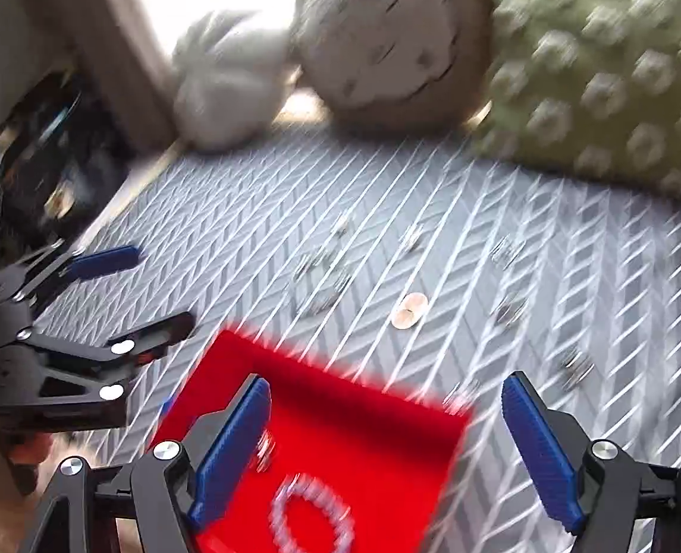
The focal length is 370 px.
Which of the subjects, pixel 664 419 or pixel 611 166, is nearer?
pixel 664 419

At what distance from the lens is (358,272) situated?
0.363 m

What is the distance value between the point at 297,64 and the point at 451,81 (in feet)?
0.900

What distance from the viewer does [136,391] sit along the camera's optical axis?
345mm

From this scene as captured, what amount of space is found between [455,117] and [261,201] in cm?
29.9

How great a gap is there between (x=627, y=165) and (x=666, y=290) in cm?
15.5

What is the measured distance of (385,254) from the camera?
1.205ft

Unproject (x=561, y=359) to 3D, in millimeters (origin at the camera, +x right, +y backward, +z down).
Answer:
(171, -243, 66)

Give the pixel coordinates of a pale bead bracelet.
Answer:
[314, 528]

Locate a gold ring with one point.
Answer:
(409, 312)

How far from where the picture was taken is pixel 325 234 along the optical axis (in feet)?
1.353

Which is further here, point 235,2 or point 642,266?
point 235,2

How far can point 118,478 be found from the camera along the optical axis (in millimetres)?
67

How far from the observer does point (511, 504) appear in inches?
7.48

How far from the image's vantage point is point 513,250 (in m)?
0.323

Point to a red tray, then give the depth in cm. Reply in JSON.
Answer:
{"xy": [362, 412], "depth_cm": 26.5}

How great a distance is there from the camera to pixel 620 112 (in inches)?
10.97

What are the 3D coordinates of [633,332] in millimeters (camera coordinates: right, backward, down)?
(243, -231, 47)

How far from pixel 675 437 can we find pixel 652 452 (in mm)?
26

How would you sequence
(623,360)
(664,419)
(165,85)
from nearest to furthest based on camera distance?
(664,419), (623,360), (165,85)
